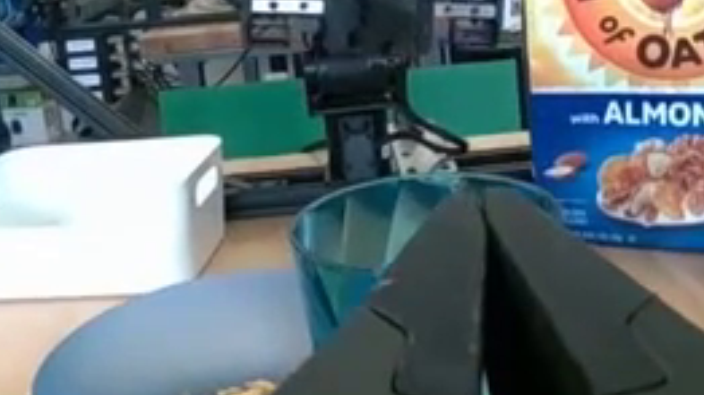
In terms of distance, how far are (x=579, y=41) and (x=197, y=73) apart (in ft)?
5.287

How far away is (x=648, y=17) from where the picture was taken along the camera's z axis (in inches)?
22.40

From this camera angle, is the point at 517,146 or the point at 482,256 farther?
the point at 517,146

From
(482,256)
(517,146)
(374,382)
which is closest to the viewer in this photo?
(374,382)

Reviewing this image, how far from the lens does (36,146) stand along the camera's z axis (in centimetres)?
75.3

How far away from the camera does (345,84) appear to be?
0.736 meters

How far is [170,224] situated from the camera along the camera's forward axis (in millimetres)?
626

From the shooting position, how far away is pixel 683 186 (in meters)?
0.596

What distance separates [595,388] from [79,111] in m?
0.736

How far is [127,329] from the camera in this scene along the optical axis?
0.455m

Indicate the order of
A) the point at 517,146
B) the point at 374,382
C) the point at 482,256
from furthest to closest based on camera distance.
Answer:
1. the point at 517,146
2. the point at 482,256
3. the point at 374,382

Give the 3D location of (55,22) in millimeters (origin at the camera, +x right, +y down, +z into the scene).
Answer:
(-727, -430, 2122)

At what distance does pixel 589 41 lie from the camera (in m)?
0.590

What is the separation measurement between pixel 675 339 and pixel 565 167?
0.573 m

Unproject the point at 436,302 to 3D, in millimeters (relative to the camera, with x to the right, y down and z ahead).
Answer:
(7, 9, 76)

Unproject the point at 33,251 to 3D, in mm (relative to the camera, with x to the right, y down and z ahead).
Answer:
(-228, 37, 640)

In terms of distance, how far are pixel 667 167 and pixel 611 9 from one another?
0.117 m

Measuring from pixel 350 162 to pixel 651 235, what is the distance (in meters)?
0.268

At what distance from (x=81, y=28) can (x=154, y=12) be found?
17.9 centimetres

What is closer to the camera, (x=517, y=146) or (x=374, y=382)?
(x=374, y=382)

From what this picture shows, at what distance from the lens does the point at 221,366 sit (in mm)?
475

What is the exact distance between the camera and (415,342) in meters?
0.069
